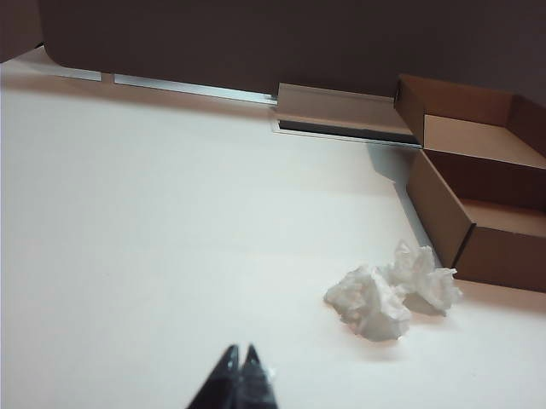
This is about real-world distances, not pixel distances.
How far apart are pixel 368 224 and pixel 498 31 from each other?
20.78 inches

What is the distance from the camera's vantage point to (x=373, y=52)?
72.0 centimetres

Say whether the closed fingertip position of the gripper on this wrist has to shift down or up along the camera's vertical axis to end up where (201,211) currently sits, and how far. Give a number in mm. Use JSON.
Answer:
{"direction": "up", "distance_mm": 31}

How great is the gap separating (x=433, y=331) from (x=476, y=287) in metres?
0.09

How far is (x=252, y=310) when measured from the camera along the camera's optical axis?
0.31m

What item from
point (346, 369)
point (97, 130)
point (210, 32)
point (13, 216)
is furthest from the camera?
point (210, 32)

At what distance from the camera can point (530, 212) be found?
529 millimetres

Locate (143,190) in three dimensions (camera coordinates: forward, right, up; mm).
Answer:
(434, -153, 17)

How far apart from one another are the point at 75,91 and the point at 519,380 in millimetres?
730

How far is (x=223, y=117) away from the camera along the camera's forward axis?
67.5 cm

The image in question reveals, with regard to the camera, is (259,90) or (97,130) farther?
(259,90)

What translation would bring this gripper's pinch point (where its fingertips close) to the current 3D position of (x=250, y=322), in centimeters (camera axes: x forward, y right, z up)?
(20.1, -1.4, -5.2)

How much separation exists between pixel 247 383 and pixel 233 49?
703 millimetres

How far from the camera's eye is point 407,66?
74.0 cm

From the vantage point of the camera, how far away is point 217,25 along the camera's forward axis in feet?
2.23

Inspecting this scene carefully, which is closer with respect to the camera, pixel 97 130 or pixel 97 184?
pixel 97 184

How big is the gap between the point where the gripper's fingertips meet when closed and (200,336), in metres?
0.20

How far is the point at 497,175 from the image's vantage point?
52.1 cm

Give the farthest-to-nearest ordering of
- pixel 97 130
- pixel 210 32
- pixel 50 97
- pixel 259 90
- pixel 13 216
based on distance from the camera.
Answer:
pixel 259 90
pixel 210 32
pixel 50 97
pixel 97 130
pixel 13 216

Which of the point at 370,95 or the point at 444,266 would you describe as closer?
the point at 444,266

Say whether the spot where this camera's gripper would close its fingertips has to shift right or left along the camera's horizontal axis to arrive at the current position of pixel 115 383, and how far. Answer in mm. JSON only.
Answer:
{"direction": "left", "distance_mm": 92}

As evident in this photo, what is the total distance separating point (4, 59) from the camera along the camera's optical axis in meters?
0.79

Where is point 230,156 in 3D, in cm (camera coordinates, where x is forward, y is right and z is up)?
(54.4, -7.0, 6.9)

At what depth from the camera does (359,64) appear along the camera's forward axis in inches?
28.79

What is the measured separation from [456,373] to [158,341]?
216 millimetres

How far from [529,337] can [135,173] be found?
43.3cm

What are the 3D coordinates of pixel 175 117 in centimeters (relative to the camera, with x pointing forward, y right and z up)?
(64.0, -17.3, 14.6)
